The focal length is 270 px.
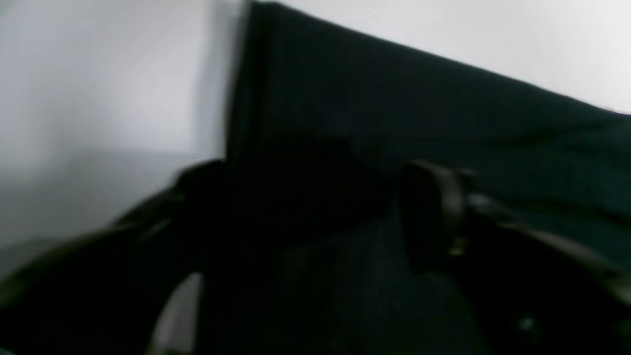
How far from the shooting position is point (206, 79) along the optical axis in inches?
4.61

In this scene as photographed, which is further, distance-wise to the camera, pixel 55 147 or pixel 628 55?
pixel 628 55

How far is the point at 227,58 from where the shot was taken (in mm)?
121

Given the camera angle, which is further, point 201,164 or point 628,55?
point 628,55

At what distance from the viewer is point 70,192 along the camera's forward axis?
0.100 metres

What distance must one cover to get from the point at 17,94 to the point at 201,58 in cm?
6.7

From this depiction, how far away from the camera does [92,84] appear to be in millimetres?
103

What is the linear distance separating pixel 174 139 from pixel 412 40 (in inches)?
5.47

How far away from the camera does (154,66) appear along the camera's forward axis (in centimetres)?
11.1

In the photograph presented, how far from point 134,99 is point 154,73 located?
1.3 cm

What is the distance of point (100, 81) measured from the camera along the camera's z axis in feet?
0.342

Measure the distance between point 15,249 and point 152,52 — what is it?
9.0 cm

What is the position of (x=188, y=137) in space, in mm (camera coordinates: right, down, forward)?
(-57, -18, 114)

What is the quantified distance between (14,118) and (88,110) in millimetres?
23

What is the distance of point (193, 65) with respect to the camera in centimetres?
11.6

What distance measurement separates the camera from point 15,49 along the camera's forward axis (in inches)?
3.77

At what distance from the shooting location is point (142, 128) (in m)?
0.108

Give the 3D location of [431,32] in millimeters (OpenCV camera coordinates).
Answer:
(66, -88, 159)

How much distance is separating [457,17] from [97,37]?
0.624 ft

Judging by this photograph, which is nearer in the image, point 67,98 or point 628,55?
point 67,98

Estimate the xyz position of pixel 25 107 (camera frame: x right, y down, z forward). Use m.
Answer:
(-0.108, -0.027, 0.096)
